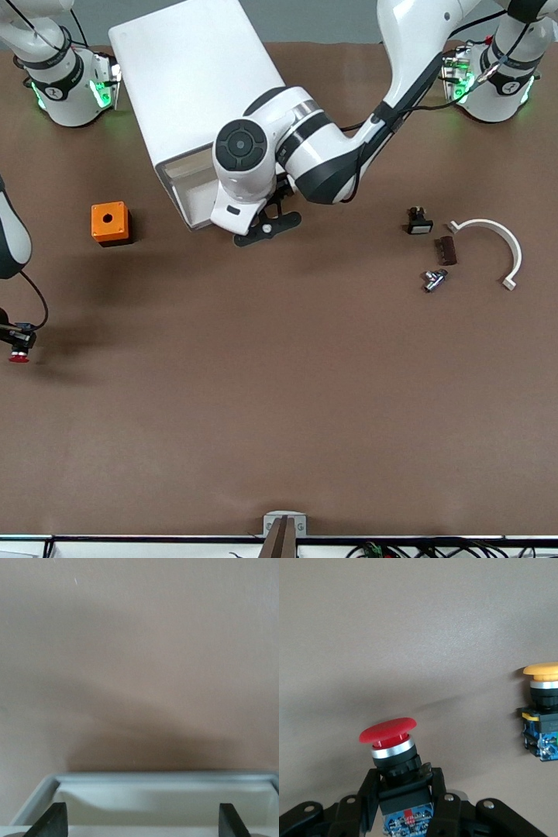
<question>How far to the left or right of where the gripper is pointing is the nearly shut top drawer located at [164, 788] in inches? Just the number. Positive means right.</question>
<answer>0.6</answer>
